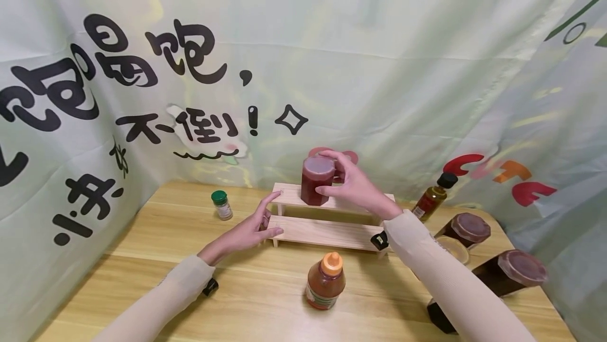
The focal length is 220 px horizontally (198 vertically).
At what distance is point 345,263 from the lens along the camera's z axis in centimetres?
52.1

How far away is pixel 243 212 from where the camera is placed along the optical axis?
2.062 feet

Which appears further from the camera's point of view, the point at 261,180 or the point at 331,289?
the point at 261,180

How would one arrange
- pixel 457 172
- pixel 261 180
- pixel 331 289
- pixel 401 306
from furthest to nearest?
1. pixel 261 180
2. pixel 457 172
3. pixel 401 306
4. pixel 331 289

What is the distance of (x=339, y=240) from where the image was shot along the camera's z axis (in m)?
0.506

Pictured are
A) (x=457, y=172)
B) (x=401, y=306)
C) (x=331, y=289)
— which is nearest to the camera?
(x=331, y=289)

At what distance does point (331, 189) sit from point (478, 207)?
508 millimetres

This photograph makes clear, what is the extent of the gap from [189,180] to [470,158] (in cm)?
76.8

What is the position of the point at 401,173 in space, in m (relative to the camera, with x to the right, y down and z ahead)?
(0.264, 0.008, 0.575)

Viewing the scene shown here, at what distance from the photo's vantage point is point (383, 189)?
0.621 metres

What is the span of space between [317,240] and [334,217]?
0.135 meters

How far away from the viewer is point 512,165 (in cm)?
51.9

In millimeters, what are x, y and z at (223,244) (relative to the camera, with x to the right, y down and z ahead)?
(-155, 166, 450)

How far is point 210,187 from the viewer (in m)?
0.712

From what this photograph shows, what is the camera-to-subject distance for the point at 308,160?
46.2 cm

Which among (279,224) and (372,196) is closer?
(372,196)

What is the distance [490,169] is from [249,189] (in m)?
0.643

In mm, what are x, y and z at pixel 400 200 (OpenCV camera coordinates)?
(306, 101, 671)

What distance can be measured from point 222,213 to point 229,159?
16.1 cm

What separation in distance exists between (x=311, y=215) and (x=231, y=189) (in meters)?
0.269

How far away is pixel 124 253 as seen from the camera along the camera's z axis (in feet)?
1.703

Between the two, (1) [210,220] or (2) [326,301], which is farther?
(1) [210,220]

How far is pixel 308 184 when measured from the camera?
482 millimetres
